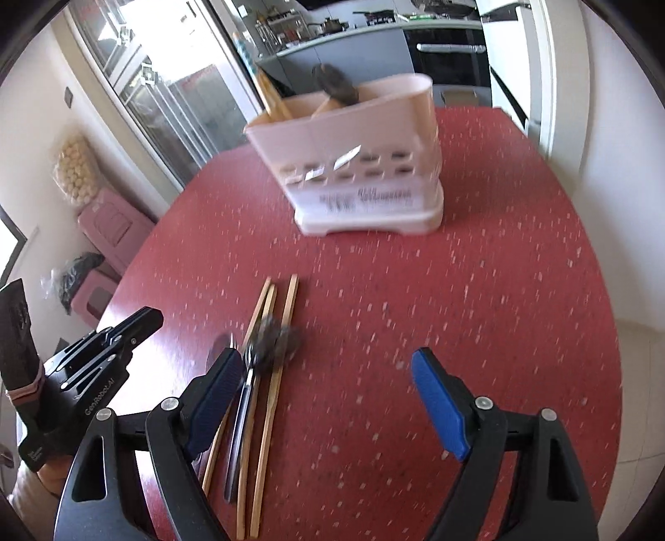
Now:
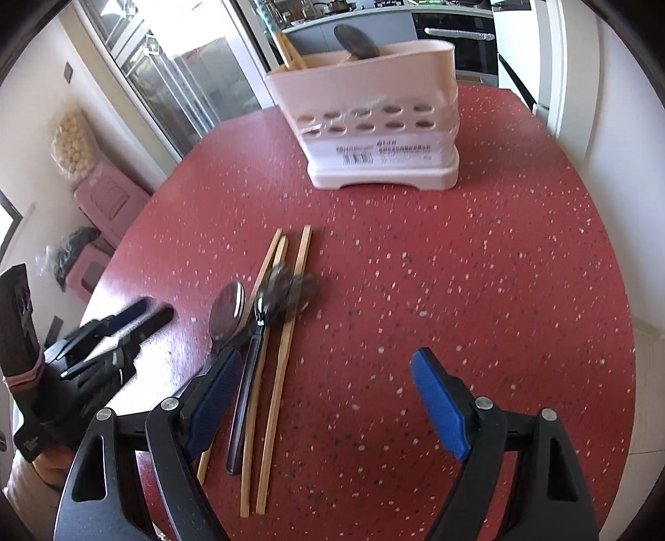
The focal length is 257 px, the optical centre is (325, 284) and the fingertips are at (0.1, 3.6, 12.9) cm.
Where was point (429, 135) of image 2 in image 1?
[409, 182]
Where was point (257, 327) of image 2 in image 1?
[248, 376]
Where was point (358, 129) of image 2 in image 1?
[339, 179]
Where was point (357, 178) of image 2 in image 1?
[341, 225]
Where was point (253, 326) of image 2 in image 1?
[244, 375]
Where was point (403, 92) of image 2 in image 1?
[380, 140]
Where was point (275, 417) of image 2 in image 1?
[265, 455]
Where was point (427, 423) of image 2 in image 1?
[400, 466]
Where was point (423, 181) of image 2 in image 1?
[406, 226]
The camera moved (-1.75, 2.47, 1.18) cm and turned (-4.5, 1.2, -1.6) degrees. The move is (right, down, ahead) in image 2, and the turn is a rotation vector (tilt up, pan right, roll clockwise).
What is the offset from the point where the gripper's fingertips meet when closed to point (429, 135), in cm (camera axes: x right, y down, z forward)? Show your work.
In image 1: (409, 182)
Lens distortion: too large to triangulate
Estimated depth ~ 16.8 cm
Right of the camera ~ 8.4 cm
Down from the camera ~ -11.9 cm
Offset = (right, down, depth) - fingertips = (8.4, -11.9, 16.8) - (0.1, 3.6, 12.9) = (8.3, -15.5, 3.9) cm
Would closing now pinch that exact spot? no
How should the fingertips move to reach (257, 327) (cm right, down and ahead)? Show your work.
In image 1: (248, 376)
Lens distortion: too large to triangulate
Estimated depth ~ 18.3 cm
Right of the camera ~ -5.0 cm
Down from the camera ~ 3.2 cm
Offset = (right, down, depth) - fingertips = (-5.0, 3.2, 18.3) - (0.1, 3.6, 12.9) = (-5.1, -0.4, 5.4) cm
Would closing now pinch that exact spot? no
